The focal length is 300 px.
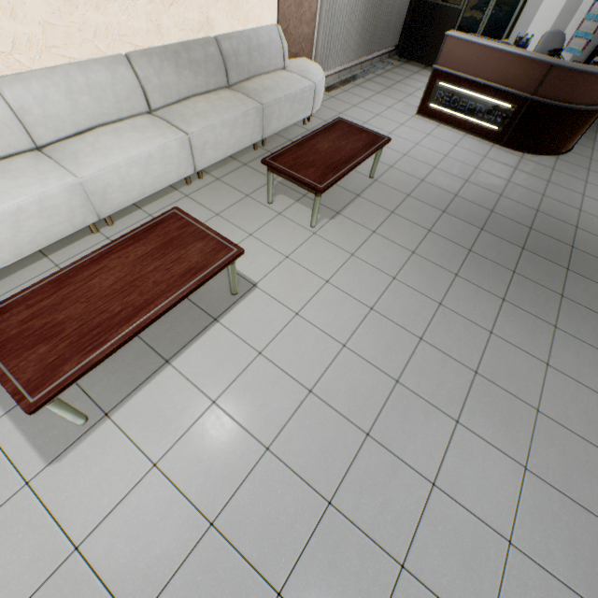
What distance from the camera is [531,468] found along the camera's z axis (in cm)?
209

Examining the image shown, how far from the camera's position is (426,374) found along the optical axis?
2.45 meters

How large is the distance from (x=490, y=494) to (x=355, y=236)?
2.53m

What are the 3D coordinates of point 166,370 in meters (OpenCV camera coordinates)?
(-1.00, 0.54, 2.25)

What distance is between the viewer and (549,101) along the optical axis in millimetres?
4512

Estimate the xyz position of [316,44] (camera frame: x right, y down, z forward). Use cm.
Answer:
(31, -452, 531)

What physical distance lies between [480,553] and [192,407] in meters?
2.01

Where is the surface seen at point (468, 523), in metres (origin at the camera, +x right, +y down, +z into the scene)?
(1.06, 1.40, 1.86)

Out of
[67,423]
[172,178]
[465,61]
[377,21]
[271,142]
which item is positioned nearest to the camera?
[67,423]

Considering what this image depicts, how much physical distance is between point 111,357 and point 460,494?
8.64 ft

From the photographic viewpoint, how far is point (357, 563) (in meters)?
1.70

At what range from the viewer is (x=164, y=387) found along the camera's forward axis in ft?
7.14

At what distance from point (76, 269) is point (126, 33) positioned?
8.92ft

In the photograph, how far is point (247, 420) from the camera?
6.89 ft

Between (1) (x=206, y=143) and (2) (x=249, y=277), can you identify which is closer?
(2) (x=249, y=277)

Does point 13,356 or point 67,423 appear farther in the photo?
point 67,423

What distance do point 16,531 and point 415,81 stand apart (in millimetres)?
9160

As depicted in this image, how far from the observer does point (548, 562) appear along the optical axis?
1.79 m

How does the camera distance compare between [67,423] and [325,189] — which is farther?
[325,189]

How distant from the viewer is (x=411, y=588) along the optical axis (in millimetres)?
1656

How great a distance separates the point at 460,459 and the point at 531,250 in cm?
277

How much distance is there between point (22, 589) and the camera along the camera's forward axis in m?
1.51

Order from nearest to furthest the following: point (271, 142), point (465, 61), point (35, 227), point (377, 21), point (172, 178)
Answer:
point (35, 227)
point (172, 178)
point (271, 142)
point (465, 61)
point (377, 21)
